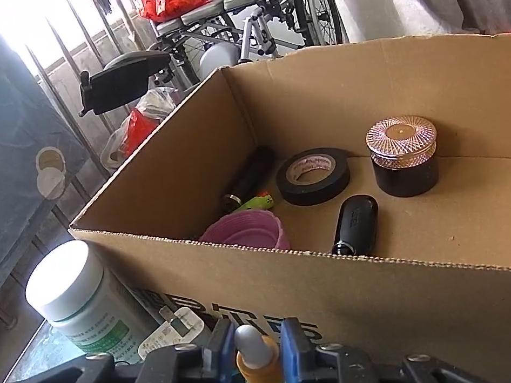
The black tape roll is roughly 6.6 centimetres across.
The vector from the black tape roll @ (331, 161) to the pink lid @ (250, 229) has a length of 10.1 centimetres.
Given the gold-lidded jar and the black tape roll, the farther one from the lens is the black tape roll.
